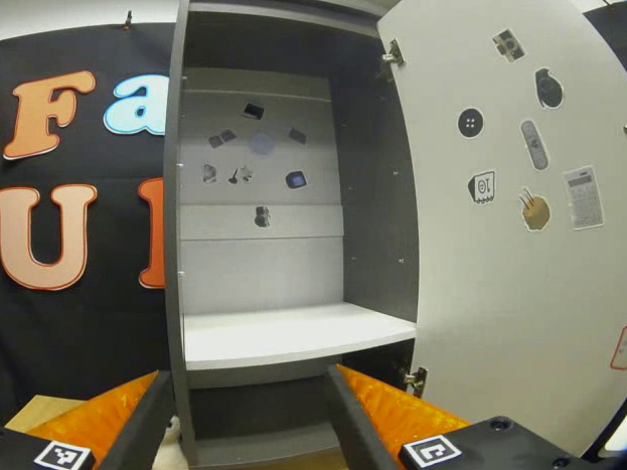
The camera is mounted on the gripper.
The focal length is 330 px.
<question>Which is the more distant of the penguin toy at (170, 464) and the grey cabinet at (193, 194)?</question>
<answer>The grey cabinet</answer>
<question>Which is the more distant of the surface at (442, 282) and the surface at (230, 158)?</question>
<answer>The surface at (230, 158)</answer>
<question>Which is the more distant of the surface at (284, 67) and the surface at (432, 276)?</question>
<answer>The surface at (284, 67)</answer>
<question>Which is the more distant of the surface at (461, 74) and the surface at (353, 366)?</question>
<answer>The surface at (353, 366)</answer>
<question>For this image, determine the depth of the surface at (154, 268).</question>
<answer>0.72 m</answer>
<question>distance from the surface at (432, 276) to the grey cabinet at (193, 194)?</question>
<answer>0.49 m</answer>
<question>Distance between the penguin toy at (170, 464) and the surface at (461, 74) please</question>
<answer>0.80 m</answer>
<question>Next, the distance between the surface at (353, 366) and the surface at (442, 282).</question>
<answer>0.33 m</answer>
